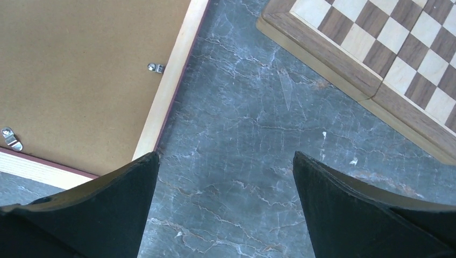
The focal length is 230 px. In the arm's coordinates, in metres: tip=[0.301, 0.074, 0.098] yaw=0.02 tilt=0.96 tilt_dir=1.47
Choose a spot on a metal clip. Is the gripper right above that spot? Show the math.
Metal clip: at (12, 141)
Where the gripper would land: (211, 152)
Gap right in the picture ≈ -0.175 m
Gap up in the picture ≈ 0.011 m
Picture right, in the arm's axes = (cos(yaw), sin(yaw)) = (cos(0.02), sin(0.02)) = (1.000, 0.020)
Picture up, in the arm's axes = (-sin(yaw), cos(yaw)) = (-0.020, 1.000)
Move = gap right × picture right + gap up × picture up = -0.175 × (1.000, 0.020) + 0.011 × (-0.020, 1.000) = (-0.175, 0.007) m
New position = tip + move = (0.301, 0.074) + (-0.175, 0.007) = (0.126, 0.081) m
Length of the move = √((-0.175)² + 0.007²) = 0.175 m
Lined up (within 0.02 m)? 0.175 ≥ 0.02, so no
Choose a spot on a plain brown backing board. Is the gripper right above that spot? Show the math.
Plain brown backing board: at (79, 45)
Where the gripper would land: (211, 152)
Gap right in the picture ≈ -0.123 m
Gap up in the picture ≈ 0.099 m
Picture right, in the arm's axes = (cos(yaw), sin(yaw)) = (cos(0.02), sin(0.02)) = (1.000, 0.020)
Picture up, in the arm's axes = (-sin(yaw), cos(yaw)) = (-0.020, 1.000)
Move = gap right × picture right + gap up × picture up = -0.123 × (1.000, 0.020) + 0.099 × (-0.020, 1.000) = (-0.125, 0.097) m
New position = tip + move = (0.301, 0.074) + (-0.125, 0.097) = (0.176, 0.171) m
Length of the move = √((-0.125)² + 0.097²) = 0.158 m
Lined up (within 0.02 m)? 0.158 ≥ 0.02, so no
